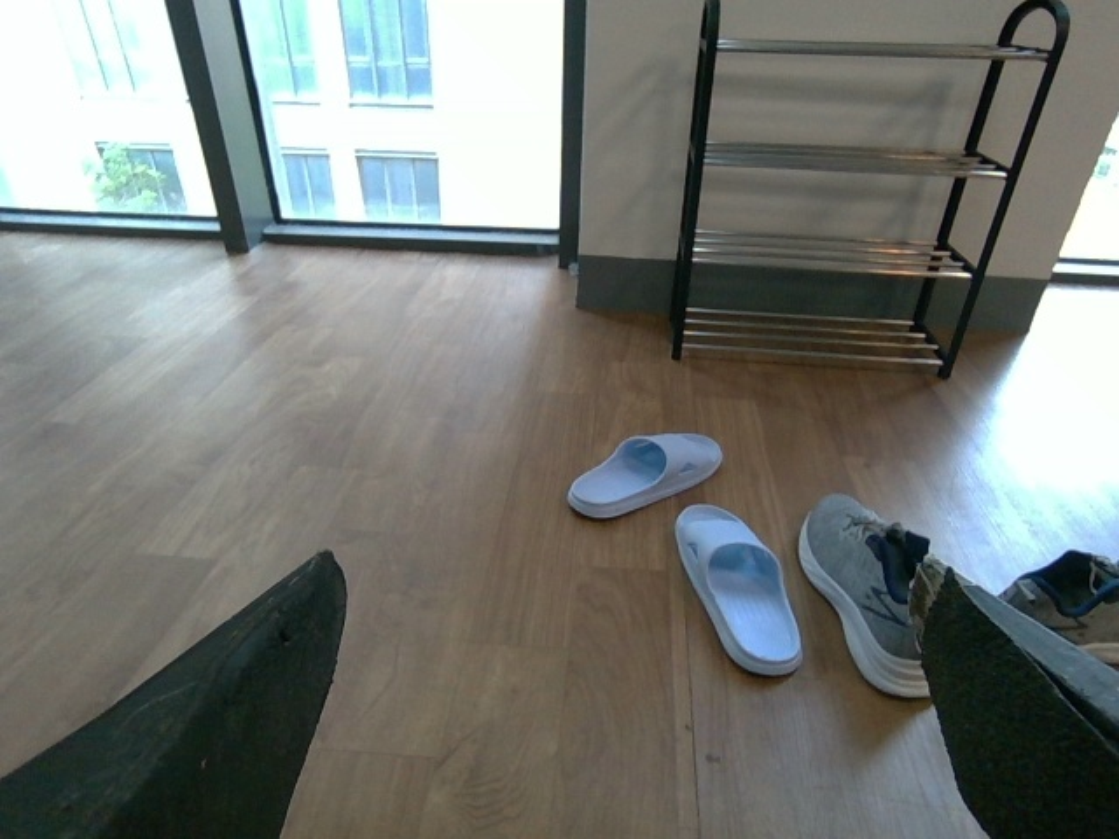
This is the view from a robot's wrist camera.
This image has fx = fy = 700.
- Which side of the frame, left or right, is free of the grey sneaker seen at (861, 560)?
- left
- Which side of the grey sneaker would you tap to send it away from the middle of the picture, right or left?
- left
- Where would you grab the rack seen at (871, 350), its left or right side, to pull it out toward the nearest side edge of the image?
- right
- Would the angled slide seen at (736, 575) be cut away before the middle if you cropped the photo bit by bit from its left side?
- no
